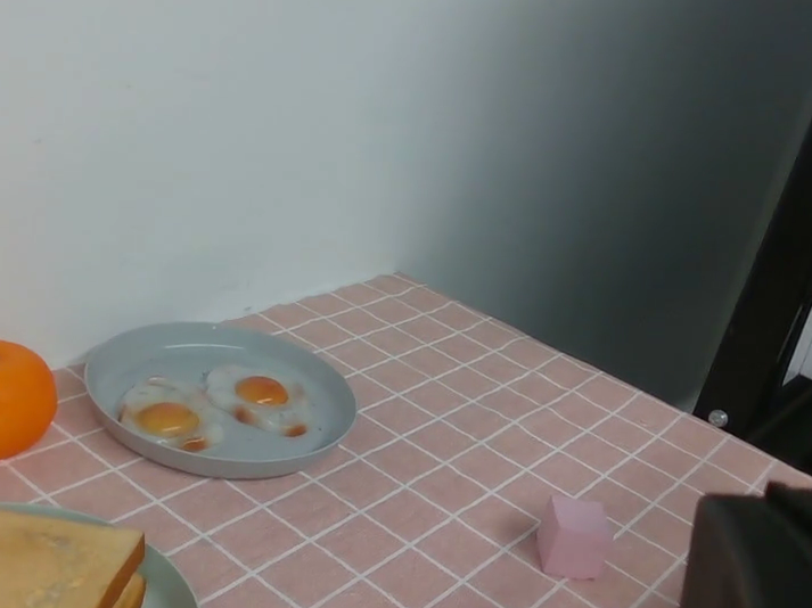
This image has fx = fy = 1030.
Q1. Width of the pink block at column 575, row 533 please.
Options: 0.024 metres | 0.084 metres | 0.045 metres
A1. 0.045 metres

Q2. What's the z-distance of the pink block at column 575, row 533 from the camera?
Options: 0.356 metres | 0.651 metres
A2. 0.651 metres

